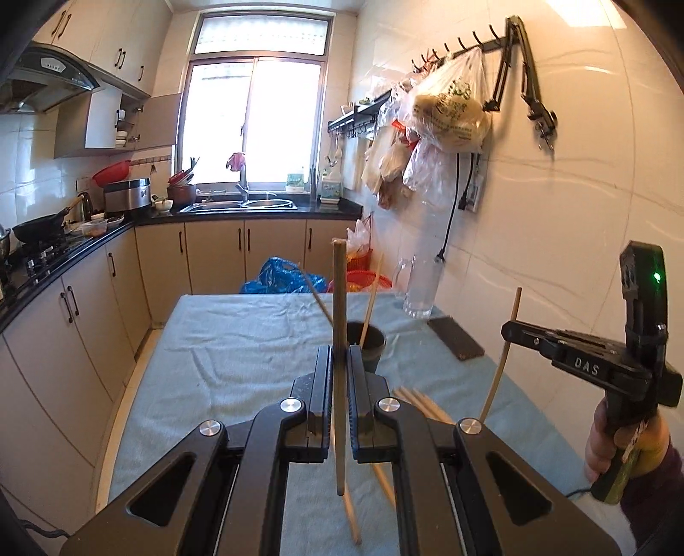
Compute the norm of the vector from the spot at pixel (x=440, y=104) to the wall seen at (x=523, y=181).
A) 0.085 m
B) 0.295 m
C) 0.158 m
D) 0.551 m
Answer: B
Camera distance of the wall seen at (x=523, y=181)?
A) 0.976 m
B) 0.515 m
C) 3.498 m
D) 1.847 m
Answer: B
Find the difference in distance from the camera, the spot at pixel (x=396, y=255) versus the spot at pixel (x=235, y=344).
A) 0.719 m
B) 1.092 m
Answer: A
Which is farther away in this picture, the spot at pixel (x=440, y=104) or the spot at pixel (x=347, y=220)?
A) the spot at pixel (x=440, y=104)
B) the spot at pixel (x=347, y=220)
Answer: B
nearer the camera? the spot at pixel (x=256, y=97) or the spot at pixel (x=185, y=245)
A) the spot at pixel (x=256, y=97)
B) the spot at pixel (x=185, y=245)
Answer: B
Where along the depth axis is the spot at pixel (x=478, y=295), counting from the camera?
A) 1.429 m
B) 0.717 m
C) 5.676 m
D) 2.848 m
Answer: B
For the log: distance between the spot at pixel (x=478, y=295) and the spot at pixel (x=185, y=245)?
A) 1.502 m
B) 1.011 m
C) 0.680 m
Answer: A
